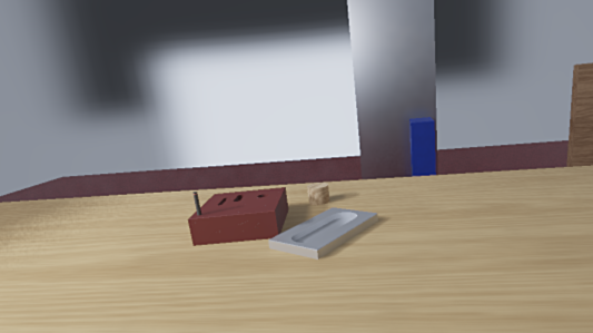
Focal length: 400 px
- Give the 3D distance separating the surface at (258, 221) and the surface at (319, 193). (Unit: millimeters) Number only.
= 112
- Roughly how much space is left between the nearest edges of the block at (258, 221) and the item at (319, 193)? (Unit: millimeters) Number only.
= 28
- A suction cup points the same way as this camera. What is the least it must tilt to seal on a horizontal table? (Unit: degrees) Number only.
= 79
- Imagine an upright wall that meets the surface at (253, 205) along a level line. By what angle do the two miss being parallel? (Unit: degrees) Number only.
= 90
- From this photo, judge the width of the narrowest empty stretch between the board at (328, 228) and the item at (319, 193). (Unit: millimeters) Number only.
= 43
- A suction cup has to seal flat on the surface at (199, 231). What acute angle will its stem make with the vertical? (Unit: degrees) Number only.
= 90
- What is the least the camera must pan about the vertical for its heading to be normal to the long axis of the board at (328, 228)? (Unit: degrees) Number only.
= 49
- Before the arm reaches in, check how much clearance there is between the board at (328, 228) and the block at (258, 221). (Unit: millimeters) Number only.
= 10
